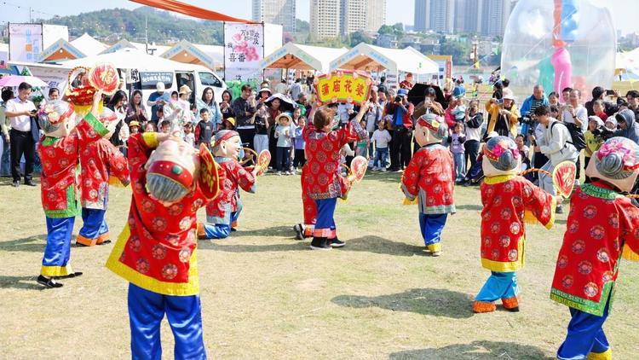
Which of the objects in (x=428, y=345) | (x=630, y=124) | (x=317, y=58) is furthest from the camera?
(x=317, y=58)

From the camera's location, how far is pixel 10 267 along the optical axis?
271 inches

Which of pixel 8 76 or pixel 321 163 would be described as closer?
pixel 321 163

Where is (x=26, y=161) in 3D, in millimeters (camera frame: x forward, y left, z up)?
(11695, 4925, 308)

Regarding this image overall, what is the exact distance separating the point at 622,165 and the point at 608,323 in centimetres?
175

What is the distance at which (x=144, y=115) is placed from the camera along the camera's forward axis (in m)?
13.5

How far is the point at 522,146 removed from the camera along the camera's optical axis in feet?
35.1

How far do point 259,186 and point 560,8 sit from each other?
29.4 feet

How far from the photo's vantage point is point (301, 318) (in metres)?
5.52

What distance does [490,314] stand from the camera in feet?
18.7

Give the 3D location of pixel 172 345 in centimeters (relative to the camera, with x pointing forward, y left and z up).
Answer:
(495, 105, -117)

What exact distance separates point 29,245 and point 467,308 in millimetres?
4912

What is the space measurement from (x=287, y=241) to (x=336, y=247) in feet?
2.11

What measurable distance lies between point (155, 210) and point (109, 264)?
498mm

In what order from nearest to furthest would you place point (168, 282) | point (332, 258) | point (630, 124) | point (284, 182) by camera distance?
point (168, 282), point (332, 258), point (630, 124), point (284, 182)

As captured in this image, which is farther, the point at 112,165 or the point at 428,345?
the point at 112,165

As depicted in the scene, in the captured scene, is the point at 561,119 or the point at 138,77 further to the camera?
the point at 138,77

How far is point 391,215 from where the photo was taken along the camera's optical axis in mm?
9656

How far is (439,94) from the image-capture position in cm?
1337

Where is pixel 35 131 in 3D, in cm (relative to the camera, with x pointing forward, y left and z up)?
(1161, 475, 80)

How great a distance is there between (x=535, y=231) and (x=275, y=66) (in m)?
14.9

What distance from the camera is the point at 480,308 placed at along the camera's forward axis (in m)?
5.73

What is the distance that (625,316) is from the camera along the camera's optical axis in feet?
18.7
